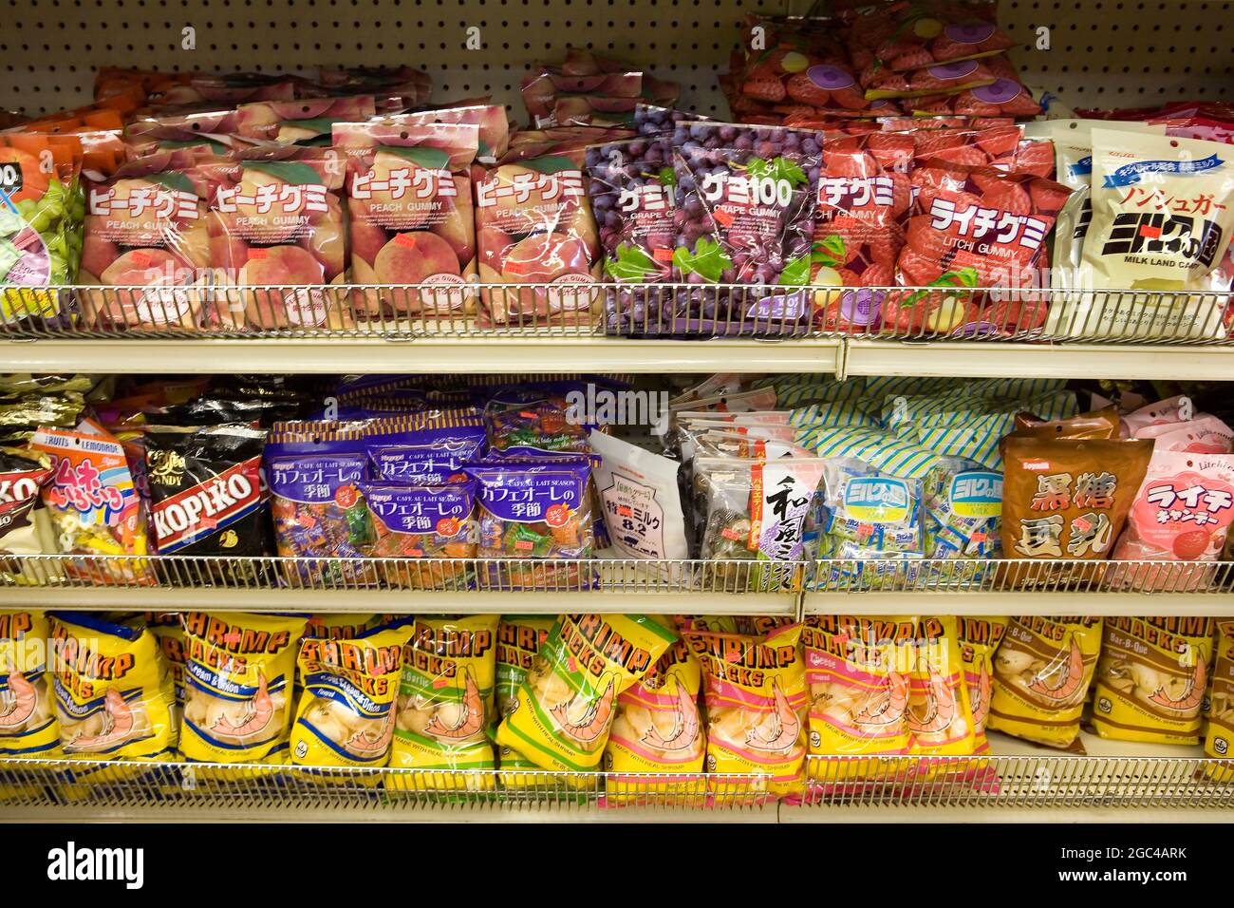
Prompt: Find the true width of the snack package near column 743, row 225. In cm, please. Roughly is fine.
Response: 12 centimeters.

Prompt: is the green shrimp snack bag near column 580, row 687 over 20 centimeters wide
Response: No.

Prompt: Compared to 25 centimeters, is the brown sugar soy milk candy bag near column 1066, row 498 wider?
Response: No.

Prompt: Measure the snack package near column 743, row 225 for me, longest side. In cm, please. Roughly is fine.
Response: 18 centimeters.

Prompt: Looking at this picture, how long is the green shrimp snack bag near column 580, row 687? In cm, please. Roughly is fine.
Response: 19 centimeters.

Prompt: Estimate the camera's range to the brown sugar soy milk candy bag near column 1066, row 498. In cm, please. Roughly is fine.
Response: 94 centimeters.

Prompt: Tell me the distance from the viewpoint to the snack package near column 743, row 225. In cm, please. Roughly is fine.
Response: 87 centimeters.

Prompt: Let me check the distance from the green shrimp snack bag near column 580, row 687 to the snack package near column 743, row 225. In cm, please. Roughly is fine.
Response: 49 centimeters.

